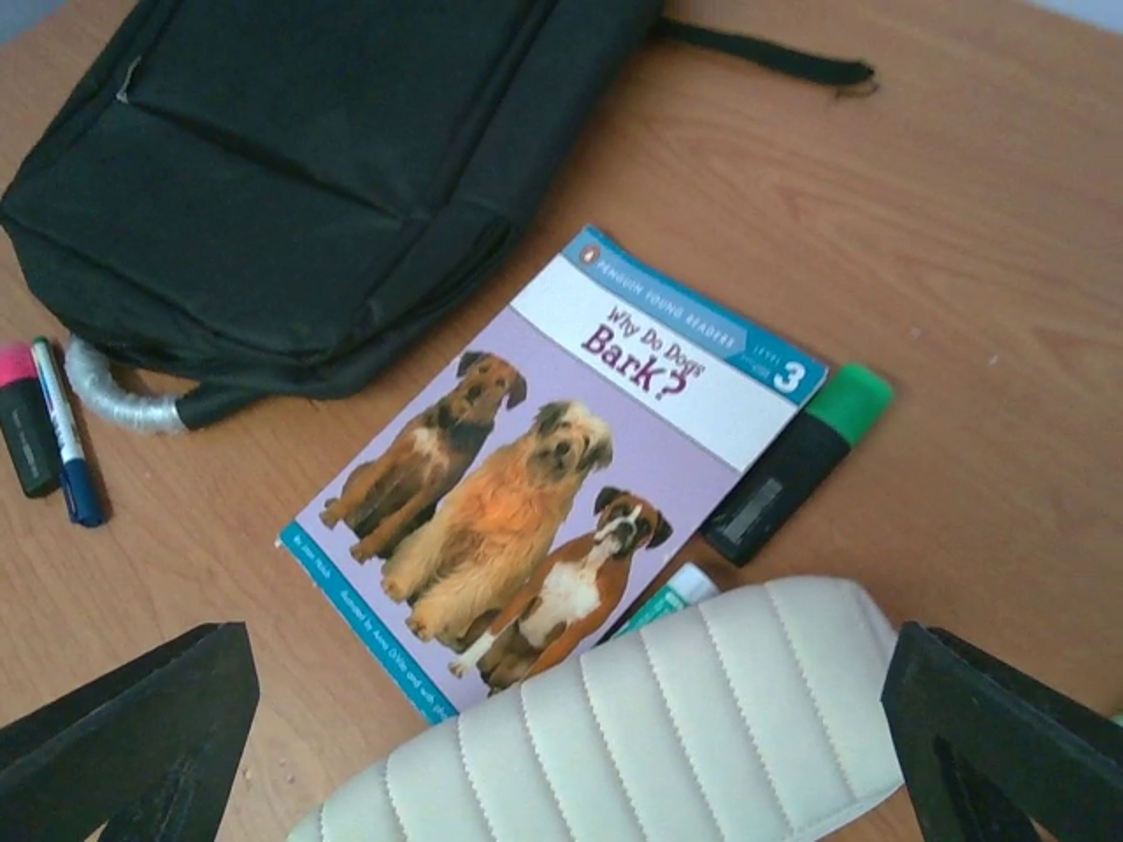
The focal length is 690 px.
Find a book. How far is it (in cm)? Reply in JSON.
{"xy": [485, 539], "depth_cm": 31.3}
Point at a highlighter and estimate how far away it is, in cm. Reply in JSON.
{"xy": [25, 420], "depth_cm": 38.4}
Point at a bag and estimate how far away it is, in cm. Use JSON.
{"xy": [271, 188], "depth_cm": 38.6}
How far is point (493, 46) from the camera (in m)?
0.377
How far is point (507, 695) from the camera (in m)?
0.246
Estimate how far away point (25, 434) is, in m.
0.380
